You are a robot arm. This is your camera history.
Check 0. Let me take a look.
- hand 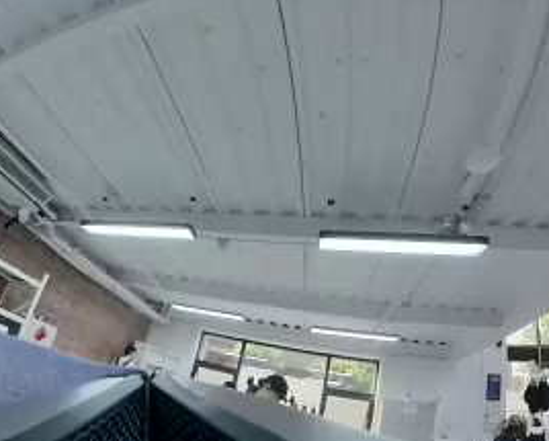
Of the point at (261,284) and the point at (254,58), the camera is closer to the point at (254,58).
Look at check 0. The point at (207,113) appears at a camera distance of 1.9 metres.
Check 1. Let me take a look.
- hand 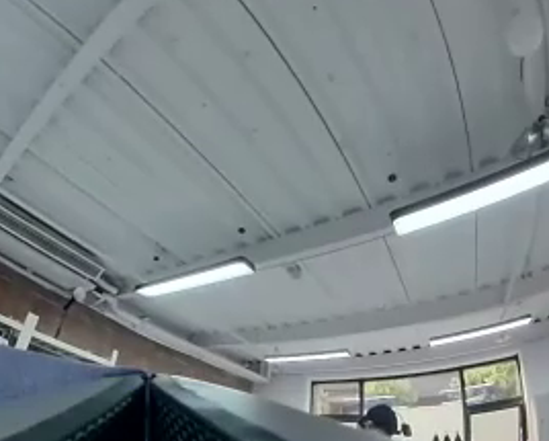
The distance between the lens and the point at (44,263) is 2.5 metres.
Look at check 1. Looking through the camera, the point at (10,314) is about 2.2 metres away.
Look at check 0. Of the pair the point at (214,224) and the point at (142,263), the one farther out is the point at (142,263).
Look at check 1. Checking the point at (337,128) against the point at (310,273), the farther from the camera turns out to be the point at (310,273).
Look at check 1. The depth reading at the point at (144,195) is 2.2 metres.
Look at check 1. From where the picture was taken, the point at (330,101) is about 1.7 metres away.
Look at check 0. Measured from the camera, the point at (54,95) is 1.7 metres away.
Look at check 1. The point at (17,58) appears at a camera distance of 1.2 metres.
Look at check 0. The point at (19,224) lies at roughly 2.8 metres from the camera.
